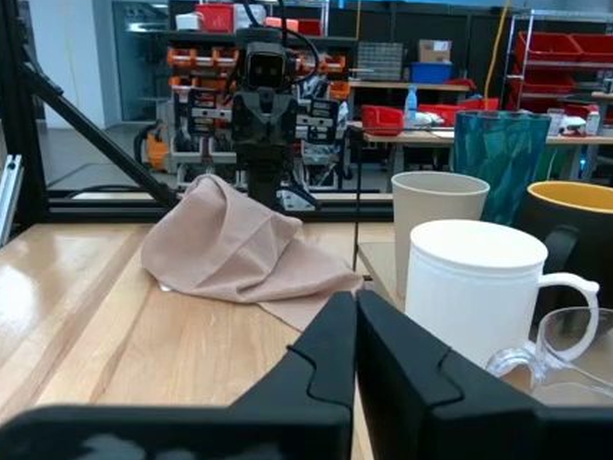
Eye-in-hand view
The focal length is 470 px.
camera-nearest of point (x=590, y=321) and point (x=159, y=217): point (x=590, y=321)
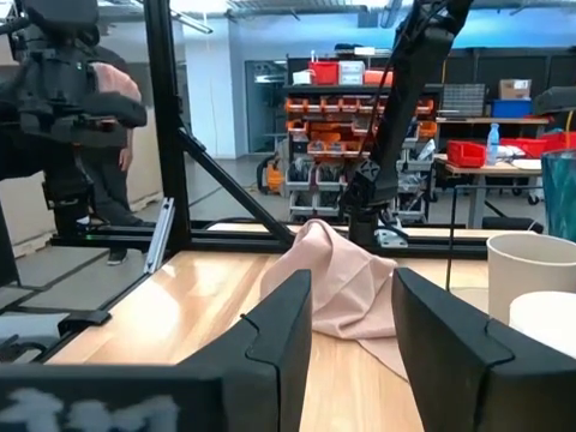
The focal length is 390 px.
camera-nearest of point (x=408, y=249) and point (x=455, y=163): point (x=408, y=249)
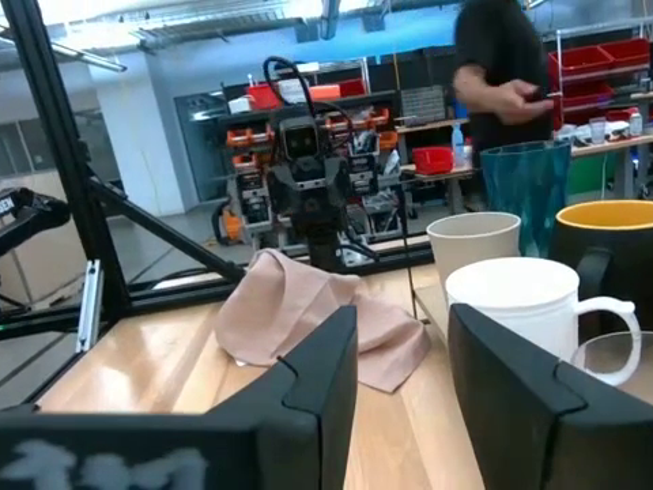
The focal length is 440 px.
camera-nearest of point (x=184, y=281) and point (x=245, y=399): point (x=245, y=399)
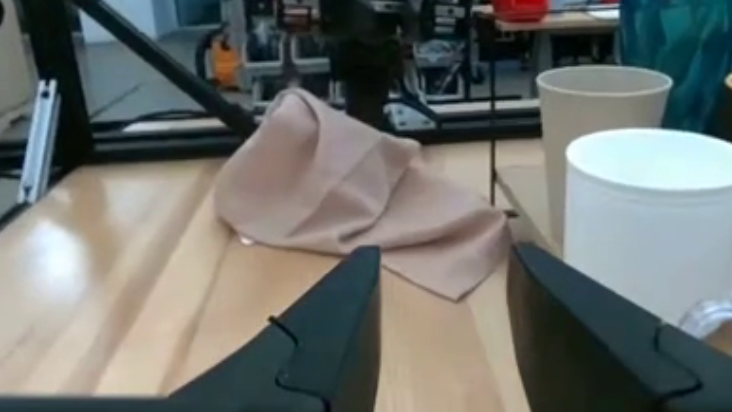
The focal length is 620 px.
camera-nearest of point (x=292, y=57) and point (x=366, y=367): point (x=366, y=367)
